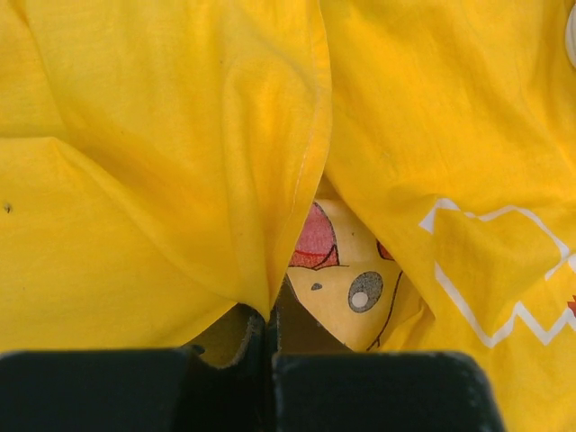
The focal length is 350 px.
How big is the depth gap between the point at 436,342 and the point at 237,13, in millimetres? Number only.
49
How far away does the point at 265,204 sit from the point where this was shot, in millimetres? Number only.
155
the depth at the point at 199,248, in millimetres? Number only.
192
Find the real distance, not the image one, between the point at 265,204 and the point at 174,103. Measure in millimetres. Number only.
89
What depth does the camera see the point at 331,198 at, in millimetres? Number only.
210
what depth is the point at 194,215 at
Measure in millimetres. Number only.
197
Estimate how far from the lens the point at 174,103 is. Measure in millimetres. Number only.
195
